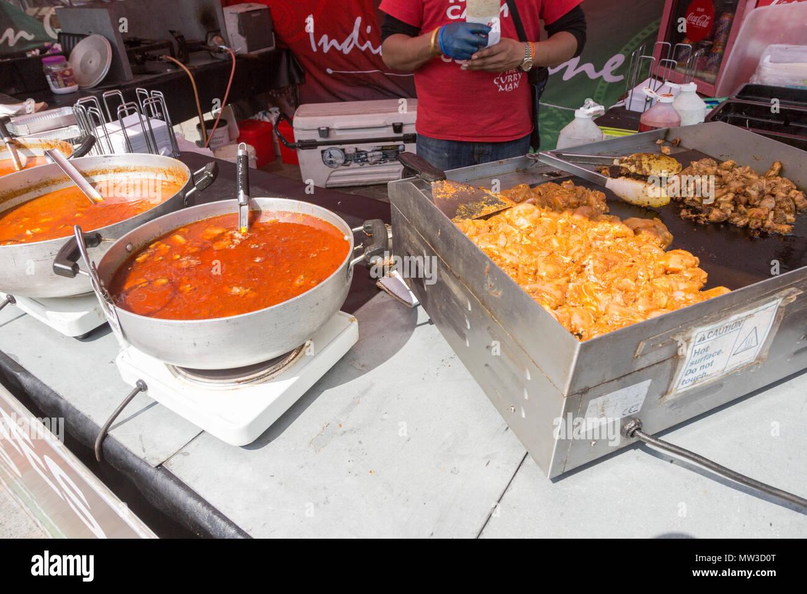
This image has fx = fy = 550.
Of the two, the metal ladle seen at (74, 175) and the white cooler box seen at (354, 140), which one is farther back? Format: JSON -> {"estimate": "white cooler box"}
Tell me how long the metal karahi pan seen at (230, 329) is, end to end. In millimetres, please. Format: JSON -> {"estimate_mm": 411}
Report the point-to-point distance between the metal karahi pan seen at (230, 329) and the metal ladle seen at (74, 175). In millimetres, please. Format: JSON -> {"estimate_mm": 659}
